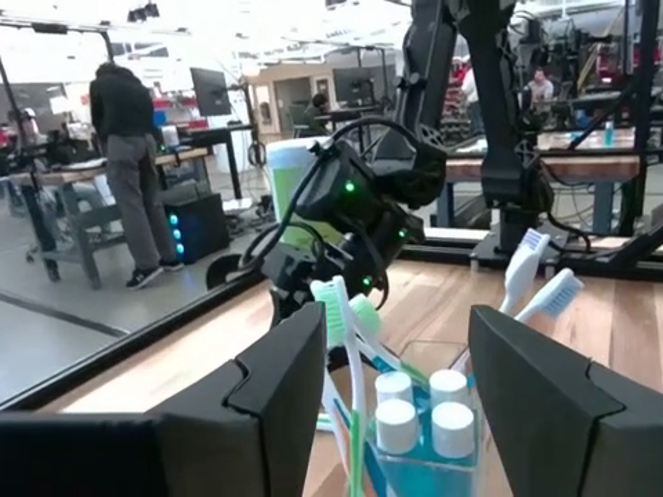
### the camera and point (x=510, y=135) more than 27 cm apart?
Yes.

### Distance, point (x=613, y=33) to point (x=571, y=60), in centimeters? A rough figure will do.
30

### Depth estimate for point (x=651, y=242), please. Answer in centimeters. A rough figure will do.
54

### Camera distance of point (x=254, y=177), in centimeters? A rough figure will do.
484

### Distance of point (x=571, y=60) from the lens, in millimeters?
2756

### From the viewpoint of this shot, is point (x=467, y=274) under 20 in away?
No.

